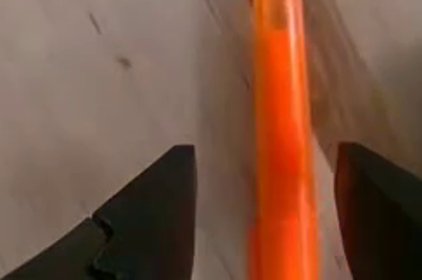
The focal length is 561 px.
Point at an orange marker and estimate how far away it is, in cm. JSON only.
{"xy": [281, 173], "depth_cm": 11.8}
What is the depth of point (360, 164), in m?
0.093
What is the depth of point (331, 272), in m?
0.128
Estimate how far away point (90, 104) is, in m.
0.126
